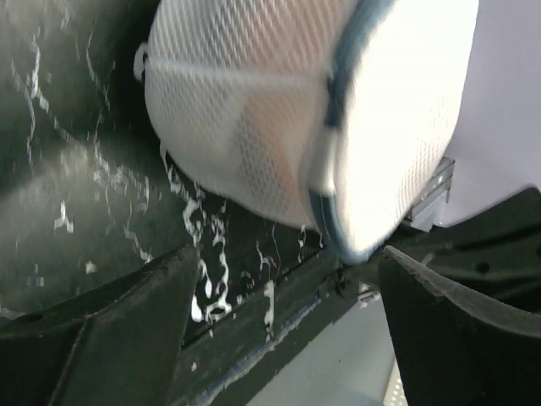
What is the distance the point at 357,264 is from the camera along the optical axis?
21.8 centimetres

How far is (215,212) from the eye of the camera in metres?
0.281

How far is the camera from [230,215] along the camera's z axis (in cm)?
29.4

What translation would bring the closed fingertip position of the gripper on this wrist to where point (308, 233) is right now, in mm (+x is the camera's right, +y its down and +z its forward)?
(35, 13, 236)

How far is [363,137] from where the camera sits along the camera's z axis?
0.463 ft

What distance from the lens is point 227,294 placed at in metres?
0.316

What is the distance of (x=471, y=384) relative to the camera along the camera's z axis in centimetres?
7.0

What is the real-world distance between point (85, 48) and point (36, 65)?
2.5 centimetres

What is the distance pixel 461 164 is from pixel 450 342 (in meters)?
0.686

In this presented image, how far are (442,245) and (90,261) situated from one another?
212mm

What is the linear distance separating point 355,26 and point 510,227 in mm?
163

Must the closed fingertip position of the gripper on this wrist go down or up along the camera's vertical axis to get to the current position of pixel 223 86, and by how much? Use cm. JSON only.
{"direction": "up", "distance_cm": 6.6}

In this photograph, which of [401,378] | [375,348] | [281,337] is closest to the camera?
[401,378]

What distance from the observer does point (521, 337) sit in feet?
0.177

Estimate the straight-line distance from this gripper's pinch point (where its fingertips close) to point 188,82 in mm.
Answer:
82

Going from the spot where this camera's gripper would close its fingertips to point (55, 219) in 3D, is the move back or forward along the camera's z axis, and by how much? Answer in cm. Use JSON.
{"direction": "forward", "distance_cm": 5.0}

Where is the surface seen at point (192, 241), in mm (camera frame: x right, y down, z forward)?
(-57, 28, 272)

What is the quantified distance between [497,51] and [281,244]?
0.503 m

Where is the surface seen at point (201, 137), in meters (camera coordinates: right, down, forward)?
(-0.031, -0.030, 0.168)

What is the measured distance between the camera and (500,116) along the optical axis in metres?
0.596

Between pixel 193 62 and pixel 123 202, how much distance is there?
0.109 m

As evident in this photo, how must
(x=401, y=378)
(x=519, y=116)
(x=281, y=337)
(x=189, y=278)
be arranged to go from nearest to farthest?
1. (x=401, y=378)
2. (x=189, y=278)
3. (x=281, y=337)
4. (x=519, y=116)

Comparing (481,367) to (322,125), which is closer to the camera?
(481,367)

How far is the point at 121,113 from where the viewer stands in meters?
0.210

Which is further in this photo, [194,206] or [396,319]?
[194,206]

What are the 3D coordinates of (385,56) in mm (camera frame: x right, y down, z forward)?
(41, -53, 129)

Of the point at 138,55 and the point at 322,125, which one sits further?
the point at 138,55
